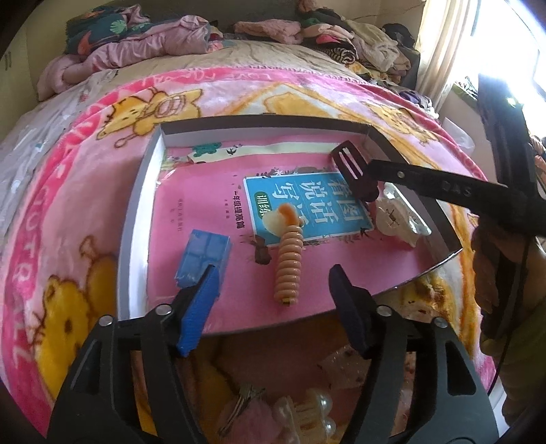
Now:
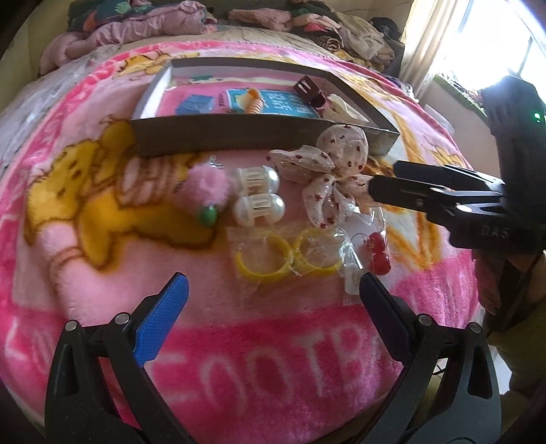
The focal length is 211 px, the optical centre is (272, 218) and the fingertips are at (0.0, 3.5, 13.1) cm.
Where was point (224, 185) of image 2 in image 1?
[274, 434]
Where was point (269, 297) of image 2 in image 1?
out of view
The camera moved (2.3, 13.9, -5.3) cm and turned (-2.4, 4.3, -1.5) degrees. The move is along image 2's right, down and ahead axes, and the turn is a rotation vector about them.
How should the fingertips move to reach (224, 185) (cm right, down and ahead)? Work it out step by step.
In image 1: (274, 434)
Lens distortion: too large to triangulate
Estimated depth ≈ 12.8 cm
Right of the camera = (x − centre x) × depth ÷ focal length = (224 − 272) × 12.8 ÷ 211 = -2.9 cm
Down from the camera = (y − centre y) × depth ÷ focal length = (185 − 218) × 12.8 ÷ 211 = -2.0 cm
Offset = (right, down, depth) − fingertips = (-2.9, -2.0, 12.8) − (0.0, 3.5, 13.1) = (-2.9, -5.5, -0.3) cm
Between the fingers? no
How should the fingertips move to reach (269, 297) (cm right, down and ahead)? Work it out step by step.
In image 1: out of view, so can't triangulate
Estimated depth ≈ 12.7 cm
Right of the camera ≈ -0.2 cm
Down from the camera ≈ 5.0 cm
Offset = (right, down, depth) − fingertips = (-0.2, 5.0, 12.7) − (0.0, 3.5, 13.1) = (-0.2, 1.5, -0.4) cm
Between the fingers? maybe
